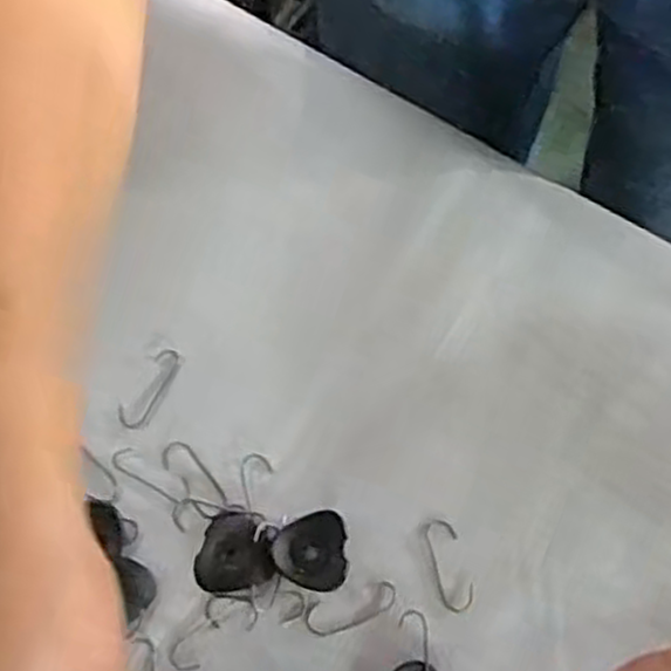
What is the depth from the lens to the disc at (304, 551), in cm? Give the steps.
Edge pixels: (322, 509), (322, 593)
Real span parallel to the image plane ≈ 3.8 cm
Span in the image = 593 − 509 = 84 px
Focal length ≈ 890 px
Depth = focal length × real span / span in the image = 890 × 3.8 / 84 = 40.3 cm
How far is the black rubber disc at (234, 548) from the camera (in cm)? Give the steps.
Edge pixels: (231, 509), (231, 595)
Real span parallel to the image plane ≈ 3.9 cm
Span in the image = 595 − 509 = 86 px
Depth = focal length × real span / span in the image = 890 × 3.9 / 86 = 40.4 cm
